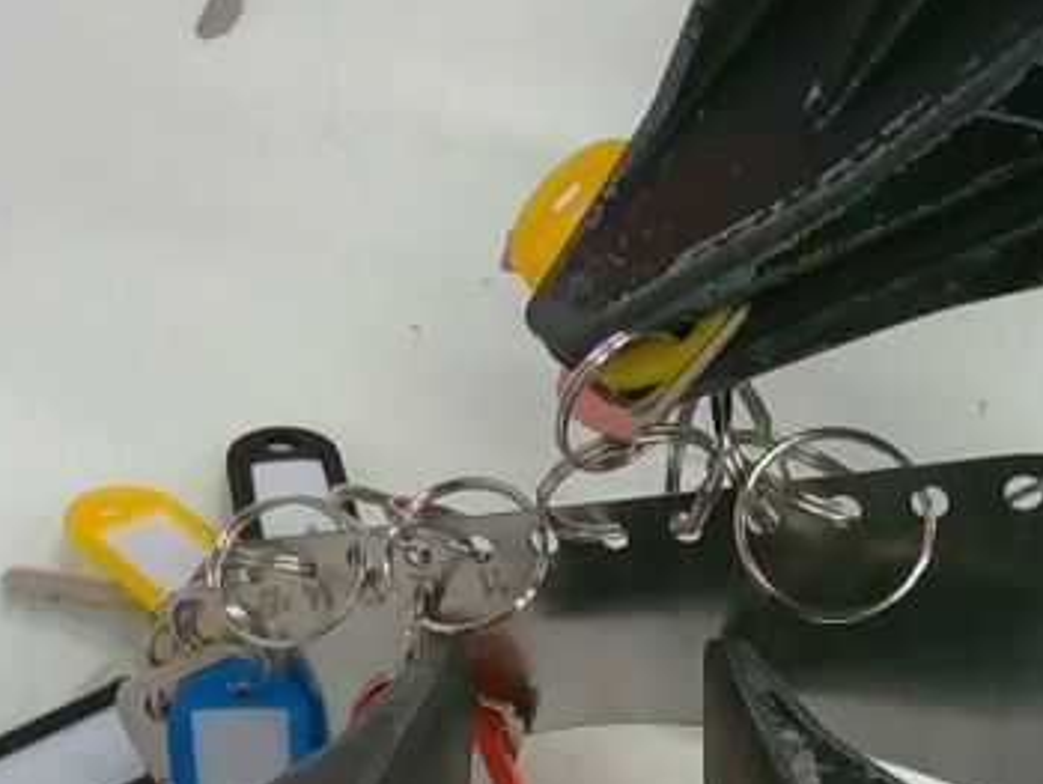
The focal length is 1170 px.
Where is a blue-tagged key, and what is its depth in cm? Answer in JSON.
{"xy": [242, 722], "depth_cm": 16.8}
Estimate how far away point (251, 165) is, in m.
0.269
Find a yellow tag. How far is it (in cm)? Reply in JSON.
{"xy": [138, 532], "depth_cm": 21.9}
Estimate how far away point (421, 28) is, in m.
0.297
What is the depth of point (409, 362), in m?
0.251
